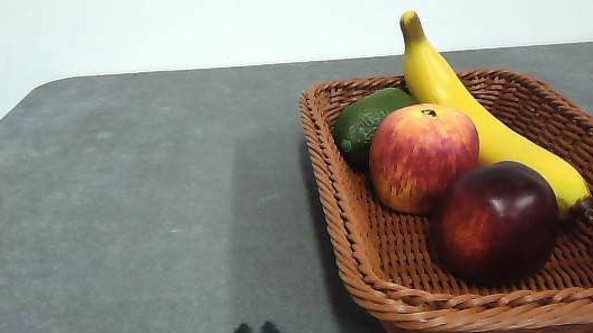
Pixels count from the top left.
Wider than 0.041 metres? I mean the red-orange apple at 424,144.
Yes
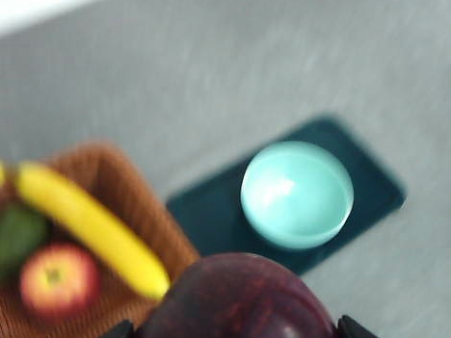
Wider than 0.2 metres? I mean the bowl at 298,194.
No
